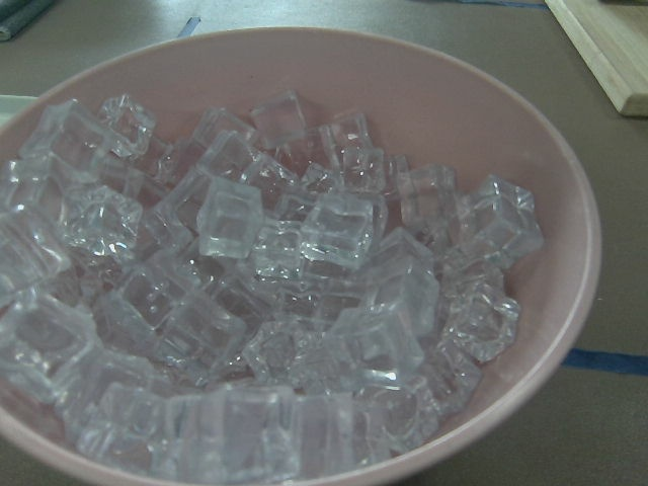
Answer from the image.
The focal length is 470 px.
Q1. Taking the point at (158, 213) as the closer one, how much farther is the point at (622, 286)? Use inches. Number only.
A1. 2.0

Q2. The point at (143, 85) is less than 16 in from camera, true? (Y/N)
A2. Y

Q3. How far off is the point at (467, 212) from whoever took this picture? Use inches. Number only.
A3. 7.3

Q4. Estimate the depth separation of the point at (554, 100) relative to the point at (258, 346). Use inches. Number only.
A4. 6.9

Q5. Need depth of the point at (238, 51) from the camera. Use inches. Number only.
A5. 8.6

